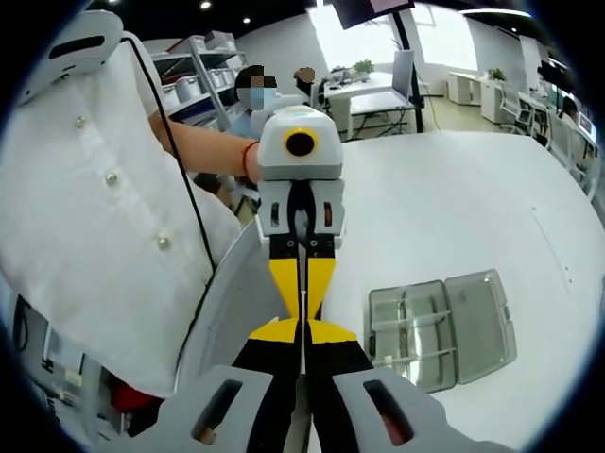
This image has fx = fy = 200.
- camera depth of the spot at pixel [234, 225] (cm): 31
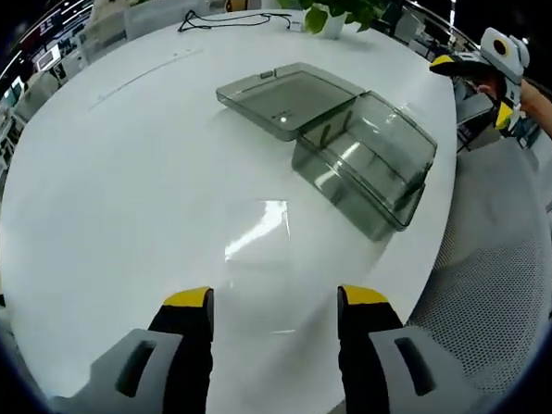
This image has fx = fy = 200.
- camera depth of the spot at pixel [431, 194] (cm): 20
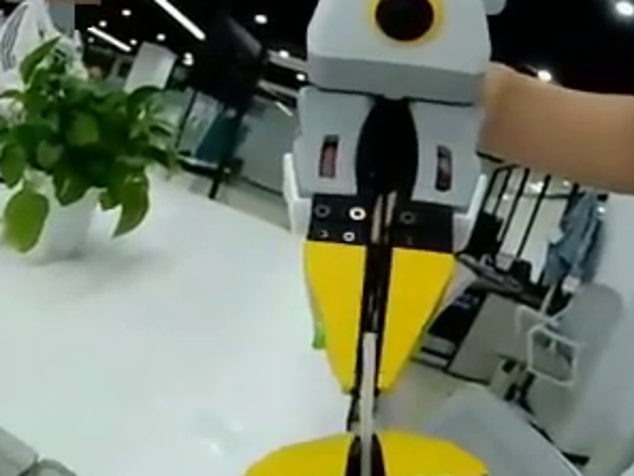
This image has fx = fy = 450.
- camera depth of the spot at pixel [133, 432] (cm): 34
